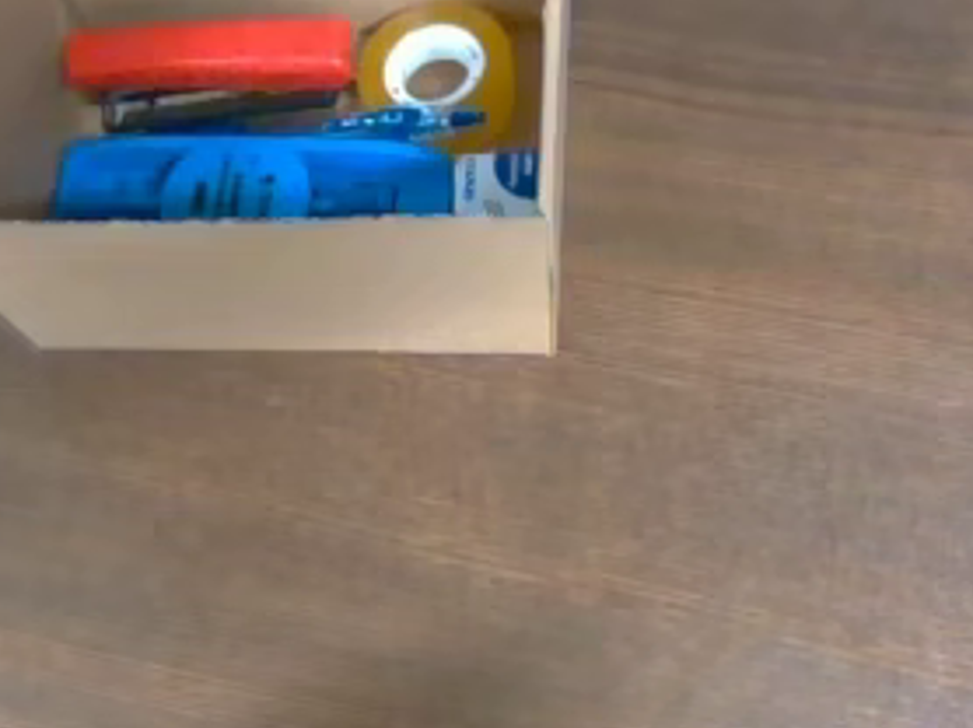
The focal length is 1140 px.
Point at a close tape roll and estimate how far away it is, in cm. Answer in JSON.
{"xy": [442, 33], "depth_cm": 41.1}
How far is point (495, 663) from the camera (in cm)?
36.6
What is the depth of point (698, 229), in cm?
39.5
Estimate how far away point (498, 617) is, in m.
0.370
